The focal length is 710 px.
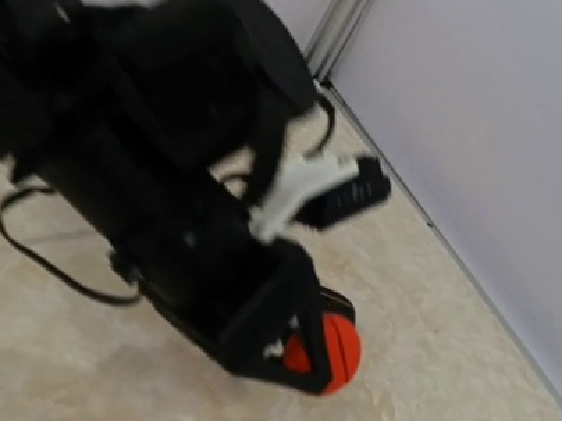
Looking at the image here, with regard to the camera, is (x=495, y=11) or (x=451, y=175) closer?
(x=495, y=11)

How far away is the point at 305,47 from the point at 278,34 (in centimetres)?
66.2

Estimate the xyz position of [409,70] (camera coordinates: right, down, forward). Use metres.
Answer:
(0.154, -0.167, 0.841)

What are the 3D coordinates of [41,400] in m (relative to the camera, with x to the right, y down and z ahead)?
(-0.146, 0.117, 0.410)

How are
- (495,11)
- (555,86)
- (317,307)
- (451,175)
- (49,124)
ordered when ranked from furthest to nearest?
(451,175) → (495,11) → (555,86) → (317,307) → (49,124)

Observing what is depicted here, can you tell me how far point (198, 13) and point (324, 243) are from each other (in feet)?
1.351

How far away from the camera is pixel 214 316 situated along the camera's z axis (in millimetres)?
338

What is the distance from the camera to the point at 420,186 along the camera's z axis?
0.832 m

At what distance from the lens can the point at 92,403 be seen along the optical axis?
426 millimetres

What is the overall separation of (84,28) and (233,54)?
7.0 cm

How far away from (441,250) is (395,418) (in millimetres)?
248

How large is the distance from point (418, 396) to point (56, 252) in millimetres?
307

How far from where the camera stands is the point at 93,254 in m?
0.520

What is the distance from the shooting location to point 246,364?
1.143ft

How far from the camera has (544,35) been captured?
0.695 meters

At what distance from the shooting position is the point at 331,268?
0.634 meters

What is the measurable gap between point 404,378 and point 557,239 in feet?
0.780

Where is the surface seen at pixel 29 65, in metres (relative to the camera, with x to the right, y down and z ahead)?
(-0.097, -0.057, 0.263)

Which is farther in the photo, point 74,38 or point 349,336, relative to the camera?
point 349,336

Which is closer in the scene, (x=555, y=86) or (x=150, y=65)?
(x=150, y=65)

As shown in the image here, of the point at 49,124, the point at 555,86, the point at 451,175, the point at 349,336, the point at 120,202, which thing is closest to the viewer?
the point at 49,124

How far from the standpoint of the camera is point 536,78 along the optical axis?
70.5 cm

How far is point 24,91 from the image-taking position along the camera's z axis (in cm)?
26.4
